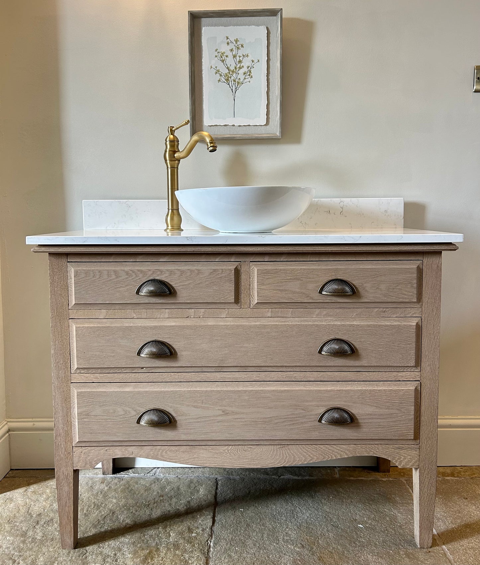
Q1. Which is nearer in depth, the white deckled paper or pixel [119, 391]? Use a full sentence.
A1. Of the two, the white deckled paper and pixel [119, 391], the one nearest the camera is pixel [119, 391].

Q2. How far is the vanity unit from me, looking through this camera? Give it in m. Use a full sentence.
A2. The scene depth at the vanity unit is 1.7 meters.

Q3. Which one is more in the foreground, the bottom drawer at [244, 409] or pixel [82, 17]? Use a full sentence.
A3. The bottom drawer at [244, 409] and pixel [82, 17] differ in depth, and the closer of them is the bottom drawer at [244, 409].

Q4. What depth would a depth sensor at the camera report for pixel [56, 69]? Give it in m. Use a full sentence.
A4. As far as I can tell, pixel [56, 69] is 2.1 meters from the camera.

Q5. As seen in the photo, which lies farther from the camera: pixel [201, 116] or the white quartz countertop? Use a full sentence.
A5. Of pixel [201, 116] and the white quartz countertop, the one sitting further away is pixel [201, 116].

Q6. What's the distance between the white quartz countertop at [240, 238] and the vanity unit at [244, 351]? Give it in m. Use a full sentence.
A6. The estimated distance from the vanity unit at [244, 351] to the white quartz countertop at [240, 238] is 0.3 meters.

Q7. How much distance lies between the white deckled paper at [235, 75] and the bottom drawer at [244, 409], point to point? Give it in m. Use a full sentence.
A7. The straight-line distance between the white deckled paper at [235, 75] and the bottom drawer at [244, 409] is 1.0 meters.

